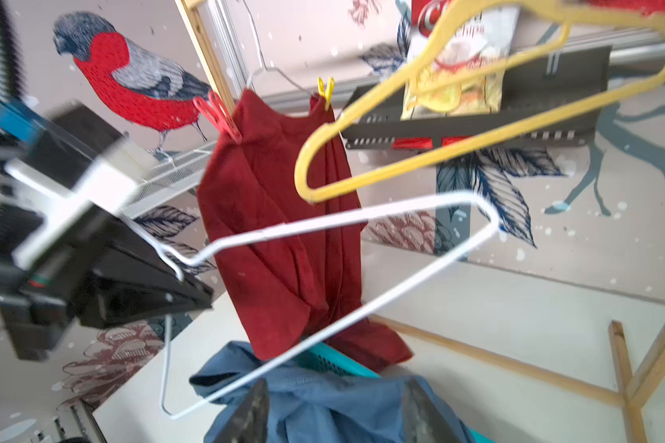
is the gripper right of the red clothespin
Return a boolean.
True
How far should the end effector advance along its axis to be level with the dark red t-shirt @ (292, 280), in centimeters?
24.1 centimetres
With 60 centimetres more along my pointing direction, would I still be short of the red clothespin? Return a boolean.
False
